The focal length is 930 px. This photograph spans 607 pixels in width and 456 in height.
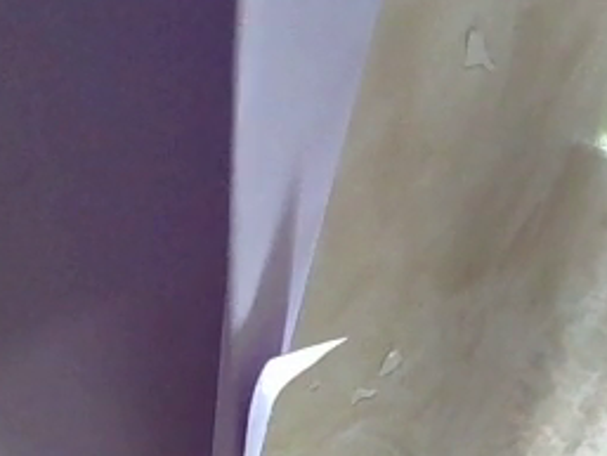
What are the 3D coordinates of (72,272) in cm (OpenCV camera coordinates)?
(-2.8, 0.5, 10.9)

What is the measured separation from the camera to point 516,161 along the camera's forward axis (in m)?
0.216

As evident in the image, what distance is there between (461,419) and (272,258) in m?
0.144

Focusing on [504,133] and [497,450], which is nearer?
[504,133]

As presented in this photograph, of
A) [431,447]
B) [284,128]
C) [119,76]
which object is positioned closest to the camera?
[119,76]

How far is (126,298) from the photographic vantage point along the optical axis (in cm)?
11.8

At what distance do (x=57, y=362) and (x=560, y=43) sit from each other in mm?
137

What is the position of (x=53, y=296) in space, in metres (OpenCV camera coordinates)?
(-0.030, 0.008, 0.109)

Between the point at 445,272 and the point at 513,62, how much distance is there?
0.049 meters

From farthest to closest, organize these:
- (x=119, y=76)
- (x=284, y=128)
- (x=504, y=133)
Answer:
(x=504, y=133)
(x=284, y=128)
(x=119, y=76)

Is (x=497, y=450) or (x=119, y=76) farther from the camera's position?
(x=497, y=450)

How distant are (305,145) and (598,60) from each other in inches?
4.46

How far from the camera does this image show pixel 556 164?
23.8cm

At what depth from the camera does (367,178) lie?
0.165 metres

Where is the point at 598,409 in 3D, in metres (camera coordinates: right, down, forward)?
(0.132, 0.082, 0.427)

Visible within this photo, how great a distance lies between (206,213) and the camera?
0.124 m

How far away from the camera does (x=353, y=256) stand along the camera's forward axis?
174 mm

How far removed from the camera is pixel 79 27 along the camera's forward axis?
0.315 feet

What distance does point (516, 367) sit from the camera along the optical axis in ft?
0.958

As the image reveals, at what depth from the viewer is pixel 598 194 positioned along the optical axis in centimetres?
27.8

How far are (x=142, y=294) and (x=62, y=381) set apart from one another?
0.015 metres

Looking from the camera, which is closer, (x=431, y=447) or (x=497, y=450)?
(x=431, y=447)

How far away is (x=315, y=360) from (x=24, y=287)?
3.32 inches
